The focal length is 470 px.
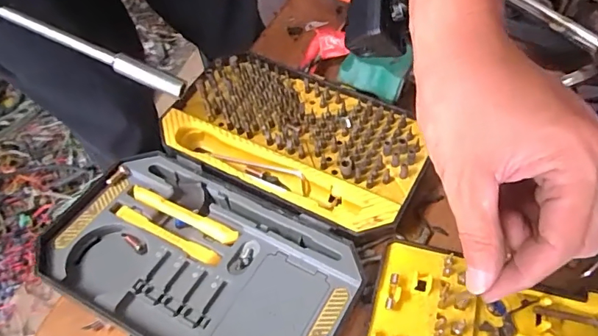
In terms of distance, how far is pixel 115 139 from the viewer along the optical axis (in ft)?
2.05

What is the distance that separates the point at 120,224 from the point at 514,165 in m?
0.24

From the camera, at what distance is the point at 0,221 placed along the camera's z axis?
119.0 centimetres

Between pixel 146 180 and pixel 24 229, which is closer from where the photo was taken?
pixel 146 180

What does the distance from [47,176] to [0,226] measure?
0.17 m

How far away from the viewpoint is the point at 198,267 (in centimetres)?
27.9

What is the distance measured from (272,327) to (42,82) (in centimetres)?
43.0

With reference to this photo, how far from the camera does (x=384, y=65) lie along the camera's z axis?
0.34m

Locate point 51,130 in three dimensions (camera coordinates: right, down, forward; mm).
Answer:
(-691, -102, 1346)

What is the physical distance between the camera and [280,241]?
28.6 cm

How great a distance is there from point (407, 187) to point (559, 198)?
4.85 inches

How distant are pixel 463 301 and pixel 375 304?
50 mm

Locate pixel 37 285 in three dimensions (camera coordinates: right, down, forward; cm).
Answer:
(-58.2, 26.4, 105.6)

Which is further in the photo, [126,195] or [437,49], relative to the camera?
[126,195]

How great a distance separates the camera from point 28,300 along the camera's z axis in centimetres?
101.9

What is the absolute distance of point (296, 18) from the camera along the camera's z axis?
0.44 metres

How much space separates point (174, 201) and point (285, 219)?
0.259ft

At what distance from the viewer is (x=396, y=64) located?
33.8cm

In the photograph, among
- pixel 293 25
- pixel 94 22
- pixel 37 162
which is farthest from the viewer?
pixel 37 162

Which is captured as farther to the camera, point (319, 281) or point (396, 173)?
point (396, 173)

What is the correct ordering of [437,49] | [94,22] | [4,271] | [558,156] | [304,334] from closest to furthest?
[558,156]
[437,49]
[304,334]
[94,22]
[4,271]

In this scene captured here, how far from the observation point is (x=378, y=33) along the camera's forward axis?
0.25 m

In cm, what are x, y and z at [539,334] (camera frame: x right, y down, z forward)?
(13.1, 9.0, 24.2)
